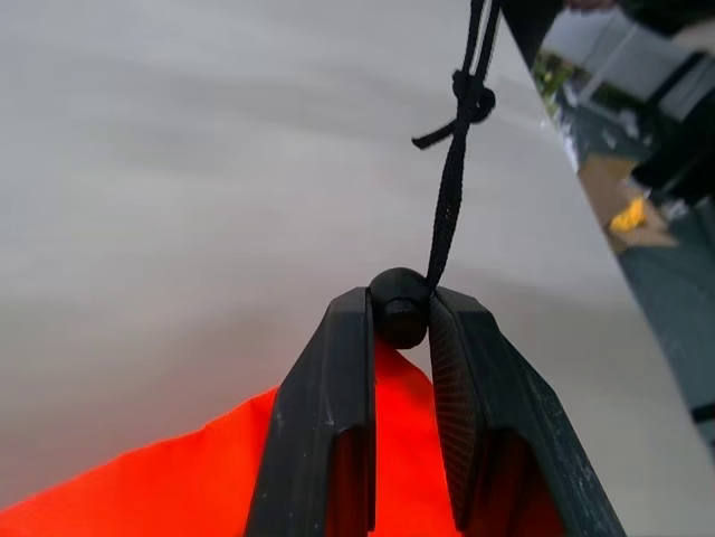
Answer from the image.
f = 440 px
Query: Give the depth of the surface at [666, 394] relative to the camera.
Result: 21.7 cm
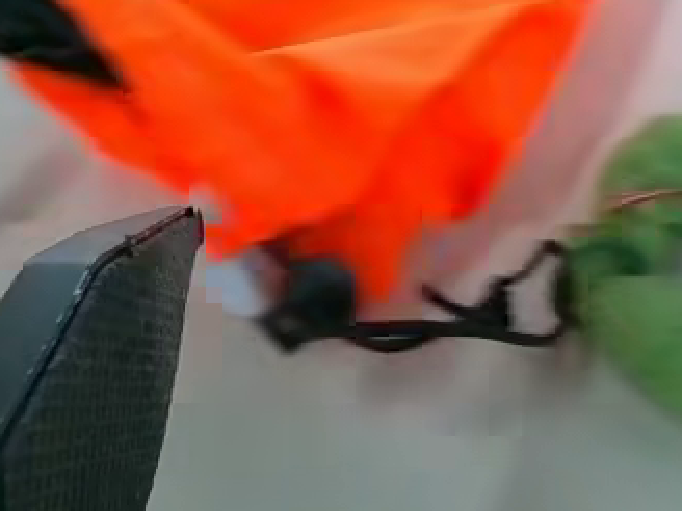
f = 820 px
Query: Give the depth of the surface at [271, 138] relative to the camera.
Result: 16.0 cm
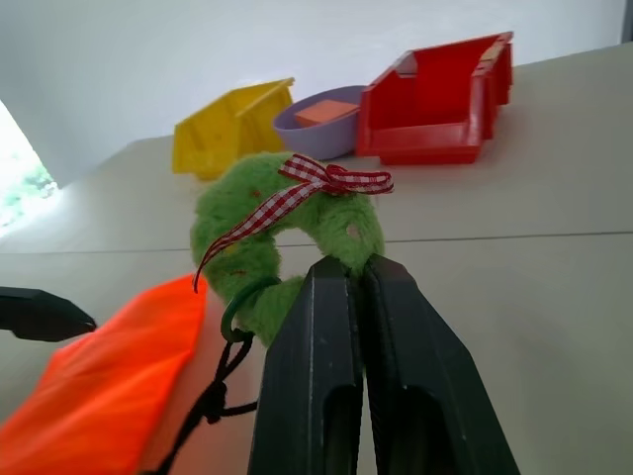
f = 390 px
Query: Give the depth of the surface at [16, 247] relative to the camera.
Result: 58.8 cm
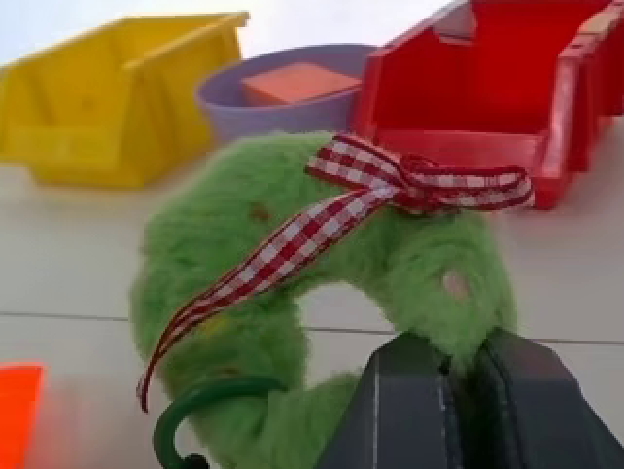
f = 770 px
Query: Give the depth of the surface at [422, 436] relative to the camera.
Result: 6.7 cm
